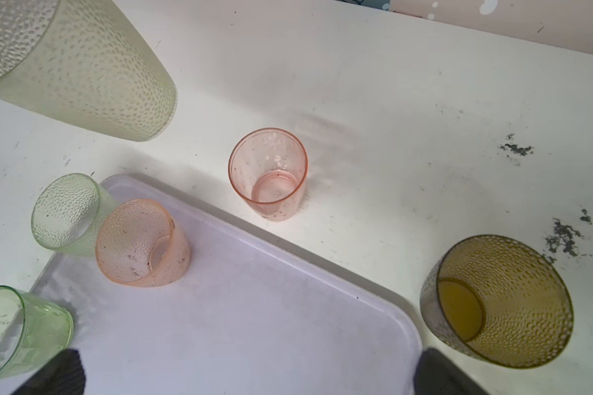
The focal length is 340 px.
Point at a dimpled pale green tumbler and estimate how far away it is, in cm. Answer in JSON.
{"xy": [58, 54], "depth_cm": 15.9}
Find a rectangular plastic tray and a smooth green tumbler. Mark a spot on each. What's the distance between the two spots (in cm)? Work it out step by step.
Rectangular plastic tray: at (249, 368), depth ~ 31.4 cm
Smooth green tumbler: at (11, 311), depth ~ 35.1 cm
Difference across the image ~ 24.9 cm
Depth difference = 35.1 - 31.4 = 3.7 cm
Straight-line distance = sqrt(difference across the image**2 + depth difference**2) = sqrt(24.9**2 + 3.7**2) = 25.2 cm
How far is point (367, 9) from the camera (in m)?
0.46
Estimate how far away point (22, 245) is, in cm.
42.0
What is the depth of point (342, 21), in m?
0.46
